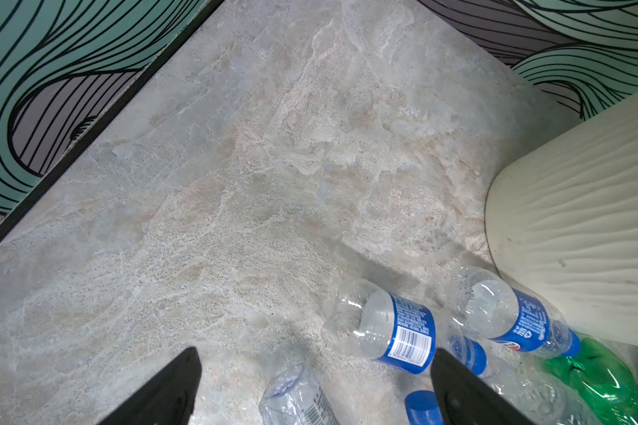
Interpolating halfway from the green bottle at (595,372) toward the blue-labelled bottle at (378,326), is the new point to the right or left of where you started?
Left.
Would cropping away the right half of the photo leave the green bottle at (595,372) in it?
No.
